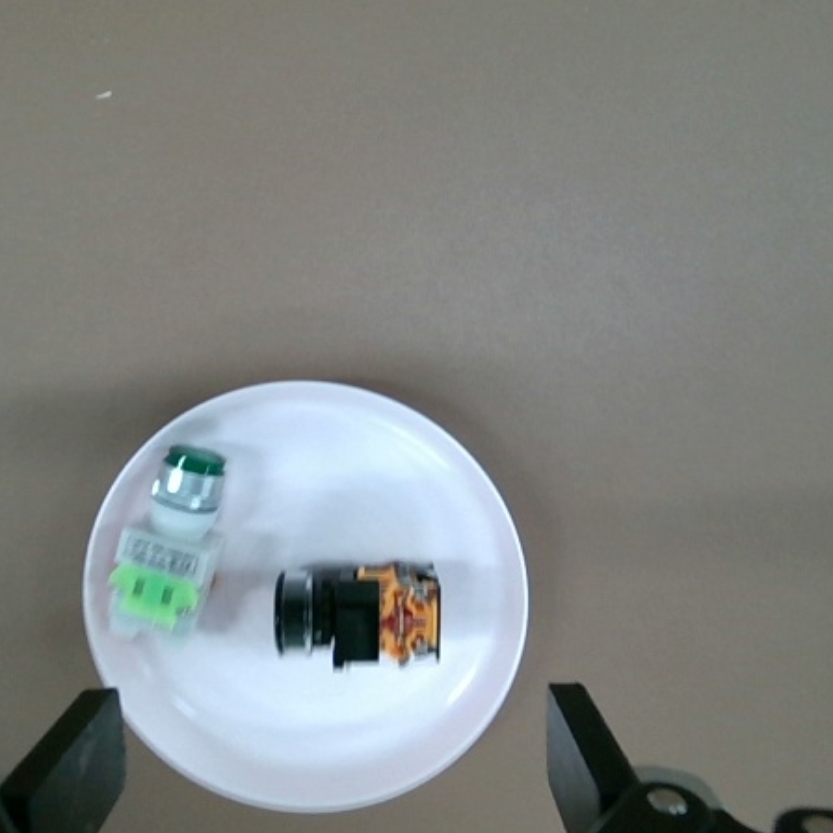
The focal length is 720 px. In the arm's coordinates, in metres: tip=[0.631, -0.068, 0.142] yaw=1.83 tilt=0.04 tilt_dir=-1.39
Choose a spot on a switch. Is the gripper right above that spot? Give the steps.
Switch: at (361, 618)
Spot straight below the gripper: (366, 534)
Offset right in the picture ≈ -0.001 m
Offset up in the picture ≈ -0.027 m
Picture right, in the arm's axes = (cos(yaw), sin(yaw)) = (cos(1.83), sin(1.83)) = (-0.256, 0.967)
Picture up, in the arm's axes = (-sin(yaw), cos(yaw)) = (-0.967, -0.256)
Move = offset right * picture right + offset up * picture up = -0.001 * (-0.256, 0.967) + (-0.027) * (-0.967, -0.256) = (0.026, 0.006) m
Goal = tip + move = (0.631, -0.068) + (0.026, 0.006) = (0.657, -0.062) m
Distance to move = sqrt(0.026^2 + 0.006^2) = 0.027 m
Lined up (within 0.02 m)? 0.027 >= 0.02, so no
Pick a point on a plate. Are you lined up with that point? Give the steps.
Plate: at (343, 740)
Spot straight below the gripper: (366, 534)
Offset right in the picture ≈ -0.013 m
Offset up in the picture ≈ -0.096 m
Picture right, in the arm's axes = (cos(yaw), sin(yaw)) = (cos(1.83), sin(1.83)) = (-0.256, 0.967)
Picture up, in the arm's axes = (-sin(yaw), cos(yaw)) = (-0.967, -0.256)
Move = offset right * picture right + offset up * picture up = -0.013 * (-0.256, 0.967) + (-0.096) * (-0.967, -0.256) = (0.096, 0.012) m
Goal = tip + move = (0.631, -0.068) + (0.096, 0.012) = (0.727, -0.056) m
Distance to move = sqrt(0.096^2 + 0.012^2) = 0.097 m
Lined up (within 0.02 m)? 0.097 >= 0.02, so no
